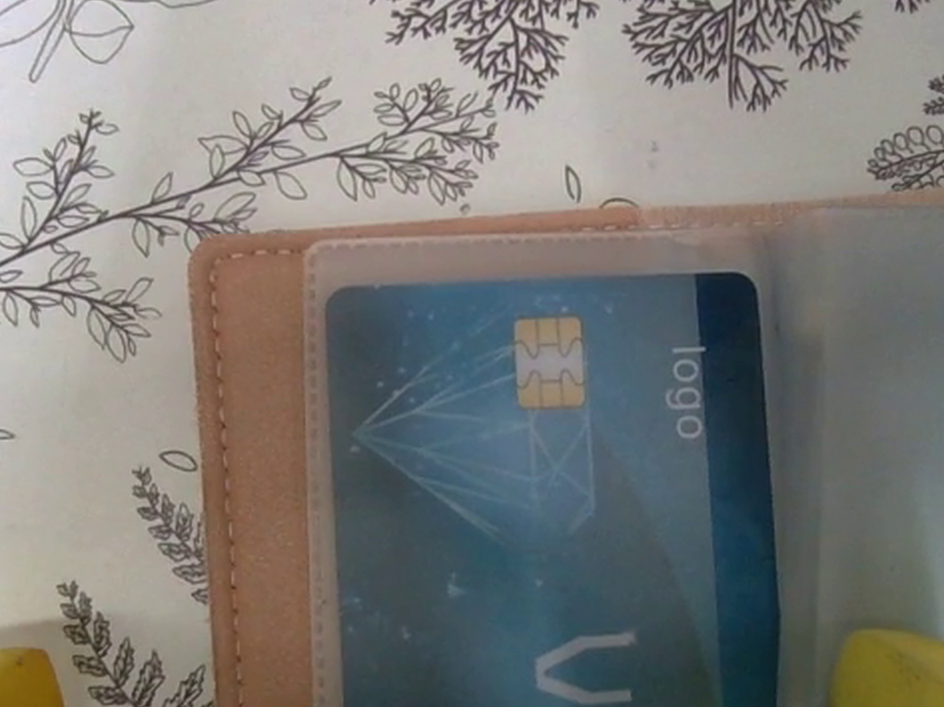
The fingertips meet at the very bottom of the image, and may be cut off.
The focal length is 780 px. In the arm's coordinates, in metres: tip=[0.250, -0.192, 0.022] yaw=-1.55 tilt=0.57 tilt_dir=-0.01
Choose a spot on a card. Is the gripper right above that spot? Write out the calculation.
Card: pixel (543, 574)
Spot straight below the gripper: (444, 670)
Error right in the picture ~ 0.012 m
Error up in the picture ~ 0.012 m
Picture right, in the arm's axes = (cos(yaw), sin(yaw)) = (cos(-1.55), sin(-1.55)) = (0.021, -1.000)
Picture up, in the arm's axes = (-sin(yaw), cos(yaw)) = (1.000, 0.021)
Move = error right * picture right + error up * picture up = 0.012 * (0.021, -1.000) + 0.012 * (1.000, 0.021) = (0.012, -0.012) m
Goal = tip + move = (0.250, -0.192) + (0.012, -0.012) = (0.262, -0.204) m
Length of the move = sqrt(0.012**2 + (-0.012)**2) = 0.017 m
Lined up (within 0.02 m)? 0.017 < 0.02, so yes
